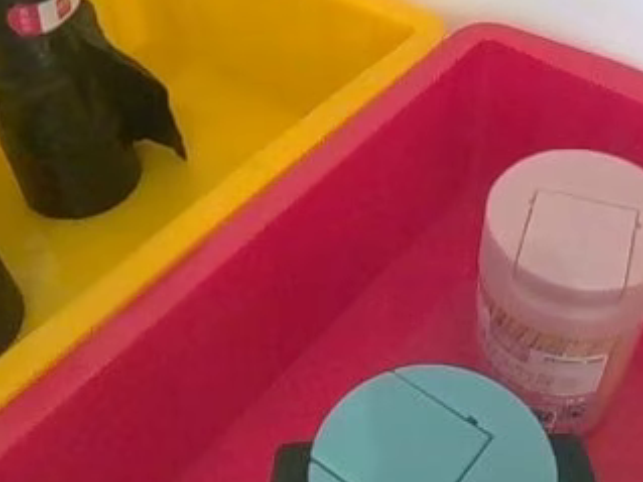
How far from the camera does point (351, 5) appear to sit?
29.6 centimetres

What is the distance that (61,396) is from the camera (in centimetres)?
18.7

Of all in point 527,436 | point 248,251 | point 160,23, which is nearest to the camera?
point 527,436

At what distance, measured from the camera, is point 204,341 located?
22.0 cm

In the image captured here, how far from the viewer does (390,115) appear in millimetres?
248

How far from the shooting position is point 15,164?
30.7 centimetres

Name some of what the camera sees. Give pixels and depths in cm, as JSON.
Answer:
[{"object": "pink-lidded jar", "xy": [577, 265], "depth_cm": 18.6}, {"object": "blue-lidded jar", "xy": [428, 464], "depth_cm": 14.8}]

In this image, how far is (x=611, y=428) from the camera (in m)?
0.241

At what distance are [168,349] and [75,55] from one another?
0.393 feet

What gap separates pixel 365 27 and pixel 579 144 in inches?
3.51

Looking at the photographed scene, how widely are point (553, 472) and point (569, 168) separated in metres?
0.091

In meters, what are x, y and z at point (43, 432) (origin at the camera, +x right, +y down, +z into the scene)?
(-0.063, 0.044, 0.185)

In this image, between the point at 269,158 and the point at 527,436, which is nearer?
the point at 527,436

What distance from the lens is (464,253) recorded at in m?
0.296

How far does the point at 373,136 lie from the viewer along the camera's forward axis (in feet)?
0.800

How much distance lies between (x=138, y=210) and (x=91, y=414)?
13.6cm

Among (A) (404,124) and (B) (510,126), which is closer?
(A) (404,124)

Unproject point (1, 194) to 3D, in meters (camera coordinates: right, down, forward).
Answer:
(-0.126, -0.018, 0.329)
